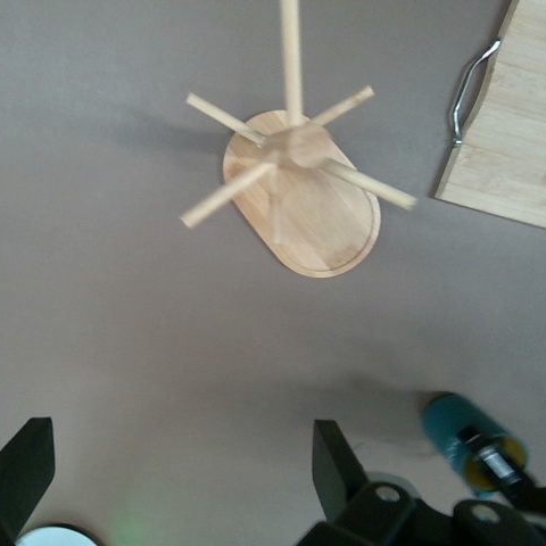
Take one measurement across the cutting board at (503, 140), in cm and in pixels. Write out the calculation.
Actual span ≈ 20.8 cm
Edges: (503, 25), (503, 216)
Apparent span = 216 − 25 = 191 px
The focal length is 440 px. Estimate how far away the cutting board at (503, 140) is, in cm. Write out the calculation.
Distance from the camera = focal length × actual span / apparent span = 440 × 20.8 / 191 = 47.9 cm
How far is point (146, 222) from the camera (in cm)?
55.0
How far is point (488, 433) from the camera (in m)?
0.50
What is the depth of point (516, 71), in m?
0.48
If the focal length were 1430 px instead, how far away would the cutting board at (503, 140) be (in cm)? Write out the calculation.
Distance from the camera = focal length × actual span / apparent span = 1430 × 20.8 / 191 = 155.7 cm
